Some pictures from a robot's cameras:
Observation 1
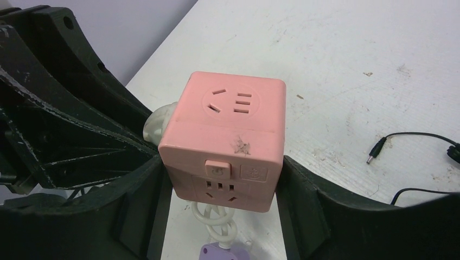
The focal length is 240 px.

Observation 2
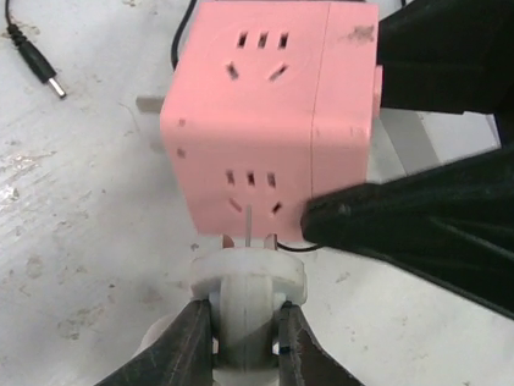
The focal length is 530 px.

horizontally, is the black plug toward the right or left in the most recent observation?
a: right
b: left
b
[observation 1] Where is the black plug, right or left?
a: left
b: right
b
